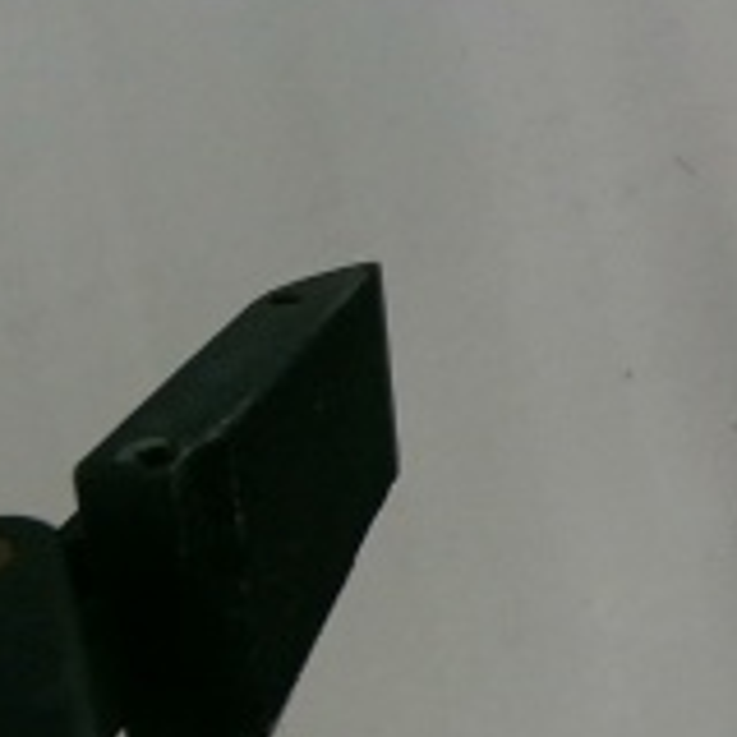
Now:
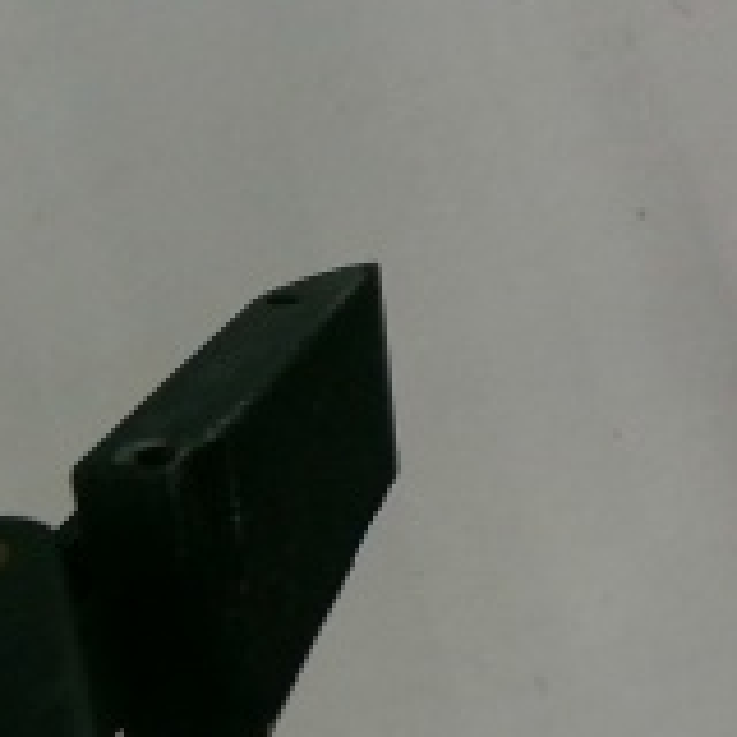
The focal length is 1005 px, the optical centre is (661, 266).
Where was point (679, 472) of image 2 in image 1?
[648, 646]
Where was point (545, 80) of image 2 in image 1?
[541, 228]
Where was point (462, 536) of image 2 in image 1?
[418, 696]
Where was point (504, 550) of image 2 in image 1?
[460, 714]
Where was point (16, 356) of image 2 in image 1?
out of view
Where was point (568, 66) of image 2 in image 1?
[565, 216]
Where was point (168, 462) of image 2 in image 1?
on the gripper
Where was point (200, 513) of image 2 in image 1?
on the gripper
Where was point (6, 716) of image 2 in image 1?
on the gripper
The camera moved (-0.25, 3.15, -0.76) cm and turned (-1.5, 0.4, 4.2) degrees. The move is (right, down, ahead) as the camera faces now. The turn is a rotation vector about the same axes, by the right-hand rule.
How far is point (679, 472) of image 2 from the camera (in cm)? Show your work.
Match in image 1: (648, 646)
Lens distortion: small
Without the rotation = (648, 646) rotated by (1.5, -0.4, -4.2) degrees = (668, 616)
Shift in y = 616 - 472 = 144 px
Pixels from centre = 616 - 266 = 350 px
Depth = (focal length · move down - pixels from centre · move ahead) / shift = (1005 · 3.15 - 350 · (-0.76)) / 144 = (3165.75 - (-266)) / 144 = 3431.75 / 144 = 23.8 cm
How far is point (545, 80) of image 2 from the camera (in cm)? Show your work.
Match in image 1: (541, 228)
Lens distortion: small
Without the rotation = (541, 228) rotated by (1.5, -0.4, -4.2) degrees = (530, 211)
Shift in y = 211 - 80 = 131 px
Pixels from centre = 211 - 266 = -55 px
Depth = (focal length · move down - pixels from centre · move ahead) / shift = (1005 · 3.15 - (-55) · (-0.76)) / 131 = (3165.75 - 41.8) / 131 = 3123.95 / 131 = 23.8 cm
